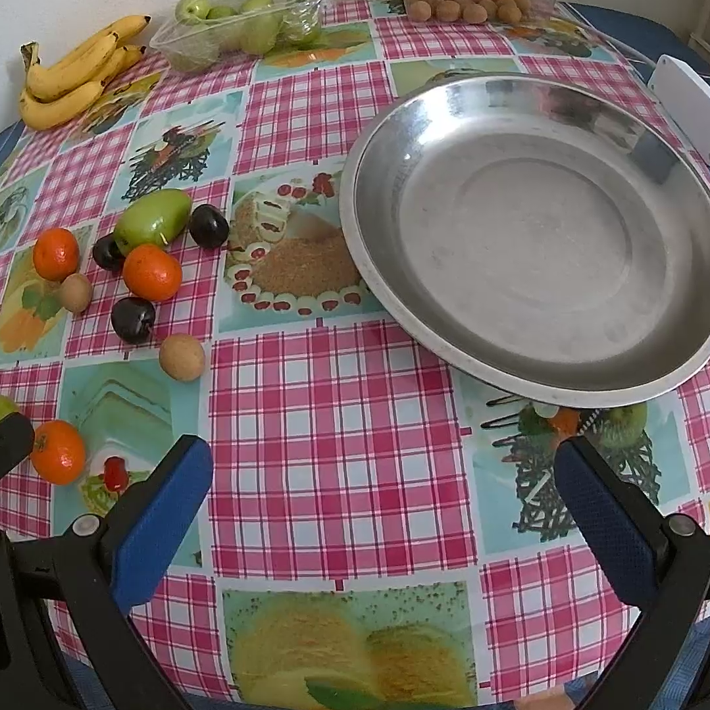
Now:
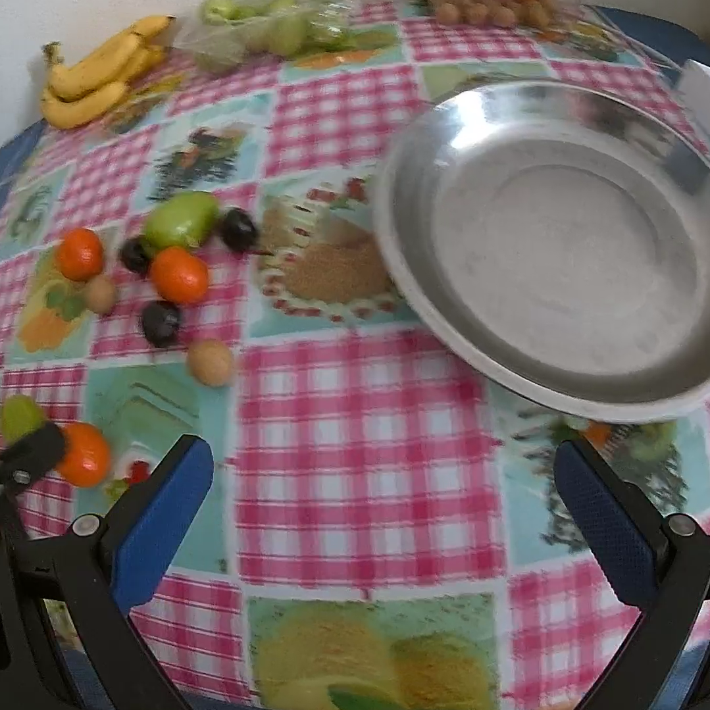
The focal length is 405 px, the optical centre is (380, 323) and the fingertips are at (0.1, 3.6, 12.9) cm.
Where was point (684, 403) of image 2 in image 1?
[655, 391]
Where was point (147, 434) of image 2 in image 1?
[122, 430]
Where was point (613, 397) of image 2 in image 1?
[582, 384]
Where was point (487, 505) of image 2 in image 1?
[458, 494]
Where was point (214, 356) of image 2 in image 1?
[185, 351]
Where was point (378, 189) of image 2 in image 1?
[344, 185]
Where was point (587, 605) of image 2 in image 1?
[563, 594]
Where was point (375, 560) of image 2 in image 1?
[347, 551]
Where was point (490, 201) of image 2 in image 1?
[458, 194]
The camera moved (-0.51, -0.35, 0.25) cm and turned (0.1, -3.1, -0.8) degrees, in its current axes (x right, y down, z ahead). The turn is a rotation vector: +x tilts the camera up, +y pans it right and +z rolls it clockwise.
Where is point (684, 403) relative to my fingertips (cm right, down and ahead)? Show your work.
In image 1: (655, 391)
Lens distortion: too large to triangulate
Estimated depth ≈ 13.6 cm
Right of the camera ≈ 13.1 cm
Down from the camera ≈ 3.4 cm
Offset = (right, down, depth) − fingertips = (13.1, 3.4, 13.6) − (0.1, 3.6, 12.9) = (13.0, -0.2, 0.7) cm
Would closing now pinch that exact spot? no
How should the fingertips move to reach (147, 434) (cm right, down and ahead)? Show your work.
In image 1: (122, 430)
Lens distortion: too large to triangulate
Estimated depth ≈ 19.5 cm
Right of the camera ≈ -13.2 cm
Down from the camera ≈ 6.2 cm
Offset = (right, down, depth) − fingertips = (-13.2, 6.2, 19.5) − (0.1, 3.6, 12.9) = (-13.3, 2.6, 6.6) cm
Would closing now pinch that exact spot? no
